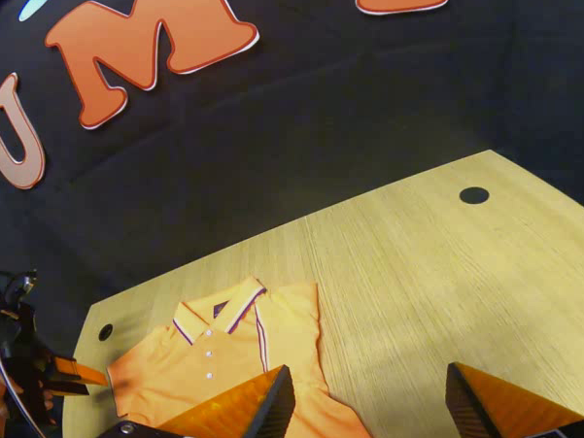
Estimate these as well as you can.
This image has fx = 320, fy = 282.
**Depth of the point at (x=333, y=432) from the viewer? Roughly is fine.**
approx. 24 cm

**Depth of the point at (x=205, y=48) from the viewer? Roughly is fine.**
approx. 41 cm

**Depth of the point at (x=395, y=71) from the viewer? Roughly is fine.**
approx. 46 cm

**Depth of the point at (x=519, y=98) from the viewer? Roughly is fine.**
approx. 47 cm

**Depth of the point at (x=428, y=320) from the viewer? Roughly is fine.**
approx. 32 cm

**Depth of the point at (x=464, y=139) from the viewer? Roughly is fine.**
approx. 55 cm

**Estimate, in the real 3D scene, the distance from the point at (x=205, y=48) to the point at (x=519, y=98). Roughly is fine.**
approx. 60 cm

